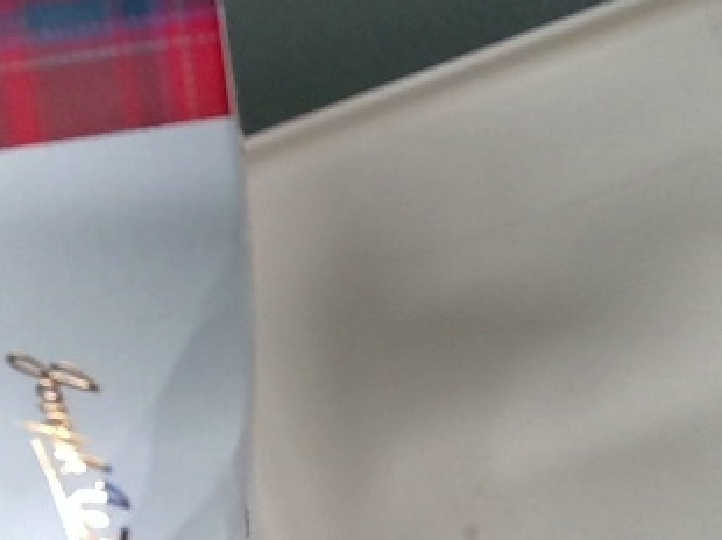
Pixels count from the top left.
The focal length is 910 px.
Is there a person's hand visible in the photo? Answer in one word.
No
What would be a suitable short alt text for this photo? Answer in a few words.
Close-up of tartan-edged packaging beside a plain beige surface
Give me the range from the camera to the point at [630, 517]. Use centimeters. Digits only.
27.1
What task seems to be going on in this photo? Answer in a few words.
Unclear, perhaps handling packaged items
Which is the far one, the point at [662, 264] or the point at [98, 77]?
point at [662, 264]
Depth to the point located at [75, 396], please. Use centimeters. Digits only.
8.6
I'd like the distance from the camera to the point at [699, 361]. Use centimeters. Digits only.
27.6
